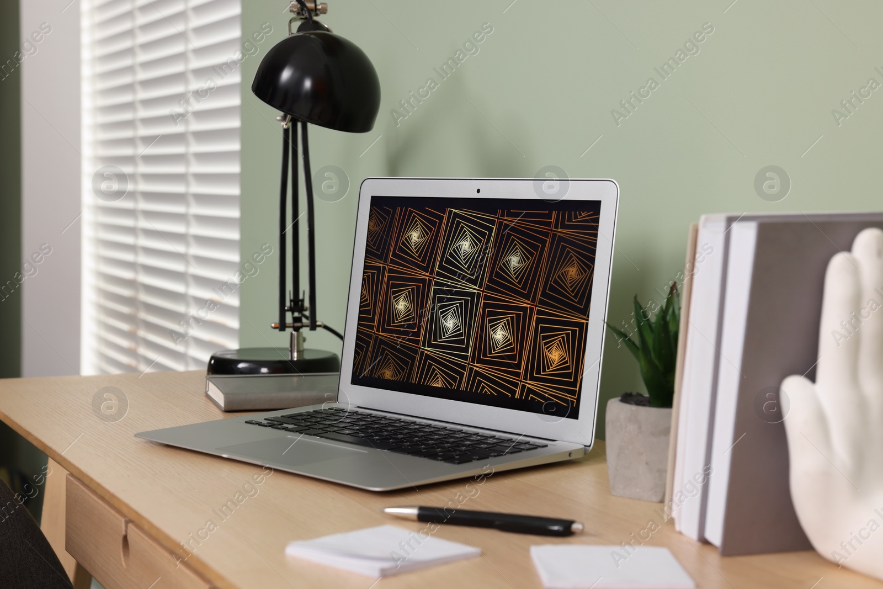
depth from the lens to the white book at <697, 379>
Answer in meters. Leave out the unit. 0.792
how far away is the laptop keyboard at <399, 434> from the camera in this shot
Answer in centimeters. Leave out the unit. 99.4
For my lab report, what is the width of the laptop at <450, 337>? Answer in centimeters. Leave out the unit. 28.3
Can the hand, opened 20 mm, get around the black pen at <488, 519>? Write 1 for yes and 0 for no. 1
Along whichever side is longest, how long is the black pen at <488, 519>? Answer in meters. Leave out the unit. 0.131
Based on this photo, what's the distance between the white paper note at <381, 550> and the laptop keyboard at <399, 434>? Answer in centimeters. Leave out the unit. 26.7
